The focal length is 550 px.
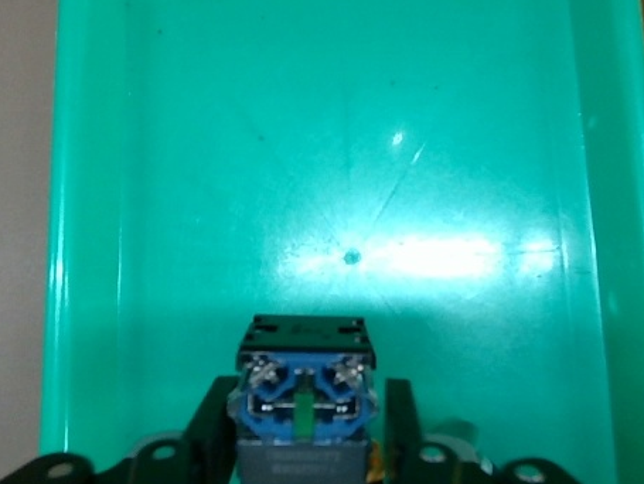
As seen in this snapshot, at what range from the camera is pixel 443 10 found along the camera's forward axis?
24.9 cm

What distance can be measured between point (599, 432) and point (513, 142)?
12.8cm

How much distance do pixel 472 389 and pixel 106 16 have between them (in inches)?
9.28

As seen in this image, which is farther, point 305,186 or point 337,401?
point 305,186

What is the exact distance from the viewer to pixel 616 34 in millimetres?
218

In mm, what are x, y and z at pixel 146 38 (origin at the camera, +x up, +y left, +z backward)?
(99, 85, -266)

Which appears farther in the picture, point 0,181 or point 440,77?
point 0,181

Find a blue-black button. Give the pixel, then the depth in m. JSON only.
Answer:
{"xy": [302, 416], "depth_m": 0.135}

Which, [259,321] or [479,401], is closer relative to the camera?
[259,321]

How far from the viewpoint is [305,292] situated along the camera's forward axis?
24.4 centimetres

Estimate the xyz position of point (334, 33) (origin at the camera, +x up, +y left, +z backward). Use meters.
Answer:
(0.099, -0.006, -0.255)

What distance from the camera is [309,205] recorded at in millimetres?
248

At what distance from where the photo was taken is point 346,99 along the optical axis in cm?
25.1

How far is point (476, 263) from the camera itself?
236 mm

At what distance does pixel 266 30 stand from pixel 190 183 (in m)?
0.082

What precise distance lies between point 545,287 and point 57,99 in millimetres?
225

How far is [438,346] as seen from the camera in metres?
0.235

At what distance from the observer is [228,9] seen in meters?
0.262
